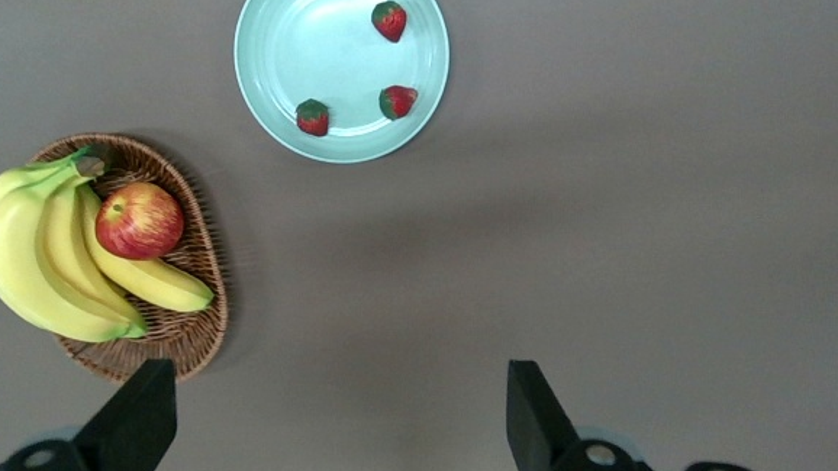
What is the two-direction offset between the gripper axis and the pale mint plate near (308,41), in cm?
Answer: 5.7 centimetres left and 14.1 centimetres up
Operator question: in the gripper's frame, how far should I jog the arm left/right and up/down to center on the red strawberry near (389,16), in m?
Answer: 0.019 metres right and 0.159 metres up
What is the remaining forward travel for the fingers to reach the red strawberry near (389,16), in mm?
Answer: 348 millimetres
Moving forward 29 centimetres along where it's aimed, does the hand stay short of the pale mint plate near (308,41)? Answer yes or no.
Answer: yes
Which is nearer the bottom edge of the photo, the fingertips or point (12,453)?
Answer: point (12,453)
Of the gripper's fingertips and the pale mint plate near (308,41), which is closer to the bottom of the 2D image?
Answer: the gripper's fingertips
